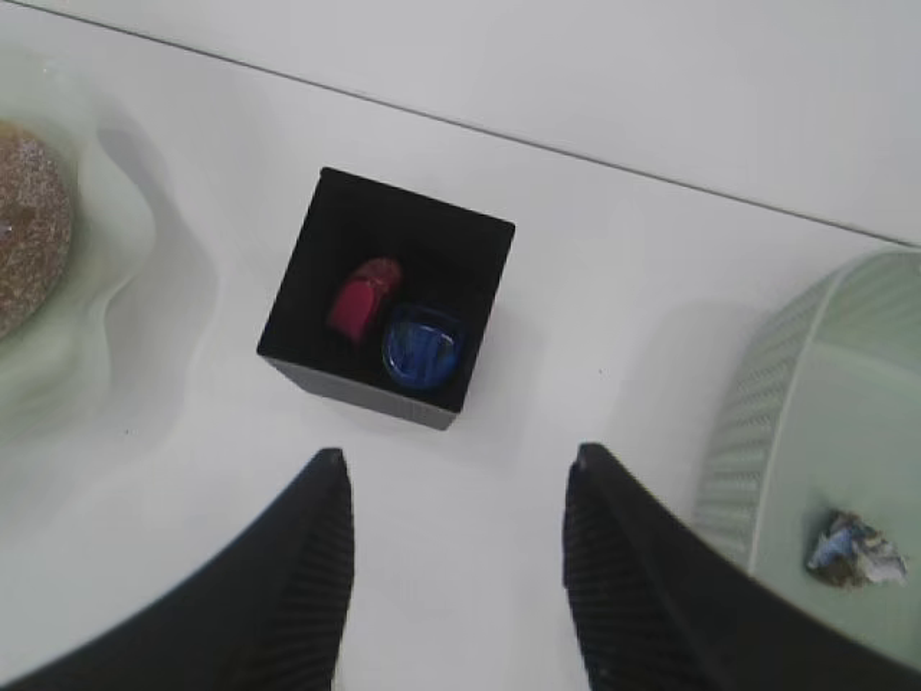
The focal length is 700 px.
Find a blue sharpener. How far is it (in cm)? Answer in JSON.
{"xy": [422, 349], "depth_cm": 31.5}
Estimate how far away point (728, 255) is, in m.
0.359
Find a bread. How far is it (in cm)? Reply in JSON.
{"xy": [29, 216], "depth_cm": 29.8}
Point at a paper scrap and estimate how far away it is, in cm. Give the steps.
Pixel: (855, 547)
Edges: (849, 587), (865, 523)
Apparent span = √((865 - 849)² + (587 - 523)²) = 66 px
Real span ≈ 2.9 cm
Depth = focal length × real span / apparent span = 700 × 2.9 / 66 = 30.8 cm
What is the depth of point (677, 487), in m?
0.334
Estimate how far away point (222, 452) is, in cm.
32.4
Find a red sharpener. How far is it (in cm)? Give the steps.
Pixel: (361, 301)
Edges: (346, 283), (381, 306)
Apparent span = √((381 - 346)² + (306 - 283)²) = 42 px
Real span ≈ 1.7 cm
Depth = focal length × real span / apparent span = 700 × 1.7 / 42 = 28.3 cm
